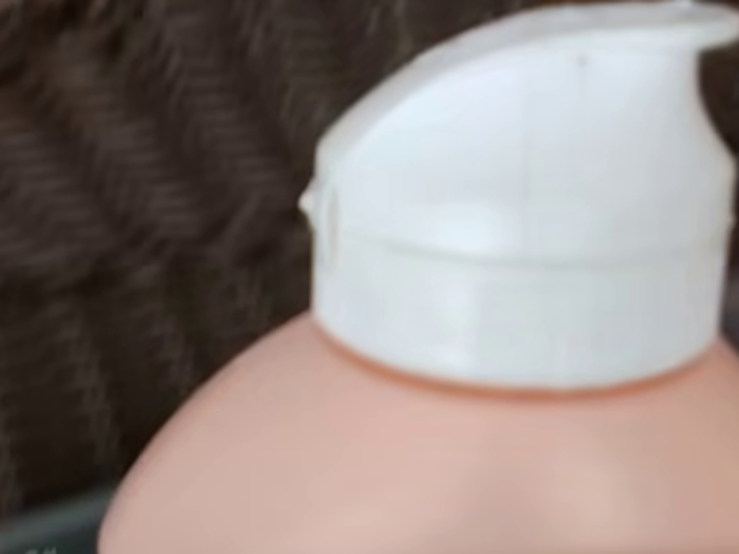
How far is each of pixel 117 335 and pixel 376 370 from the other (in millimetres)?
226

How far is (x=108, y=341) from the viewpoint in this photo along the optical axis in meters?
0.303

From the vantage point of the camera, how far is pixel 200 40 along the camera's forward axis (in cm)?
26.1

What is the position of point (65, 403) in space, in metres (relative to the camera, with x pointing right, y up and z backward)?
(-0.072, -0.030, -0.301)

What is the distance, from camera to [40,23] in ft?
0.819

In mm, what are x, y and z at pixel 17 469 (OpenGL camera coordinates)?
(-83, -46, -299)

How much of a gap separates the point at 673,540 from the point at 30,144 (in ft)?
0.723

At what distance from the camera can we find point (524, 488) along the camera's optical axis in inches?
3.12

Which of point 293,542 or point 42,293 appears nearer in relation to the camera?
point 293,542

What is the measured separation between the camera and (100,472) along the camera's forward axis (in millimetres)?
296

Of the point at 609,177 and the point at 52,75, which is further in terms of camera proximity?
the point at 52,75

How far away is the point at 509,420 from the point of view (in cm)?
8.0

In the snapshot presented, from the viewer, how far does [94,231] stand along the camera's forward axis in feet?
0.986

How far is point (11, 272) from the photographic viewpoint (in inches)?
12.06

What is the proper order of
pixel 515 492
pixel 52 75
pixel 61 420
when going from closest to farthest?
pixel 515 492 → pixel 52 75 → pixel 61 420

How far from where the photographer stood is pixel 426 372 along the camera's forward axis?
8.2 cm

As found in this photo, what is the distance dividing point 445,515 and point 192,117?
0.209m

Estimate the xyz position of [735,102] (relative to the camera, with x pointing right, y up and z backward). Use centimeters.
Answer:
(8.5, 4.0, -29.5)

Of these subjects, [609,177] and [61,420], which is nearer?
[609,177]

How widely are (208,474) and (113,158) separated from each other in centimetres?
20.4

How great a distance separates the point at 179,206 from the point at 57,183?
0.029 m

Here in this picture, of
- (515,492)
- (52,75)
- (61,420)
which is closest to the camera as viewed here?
(515,492)
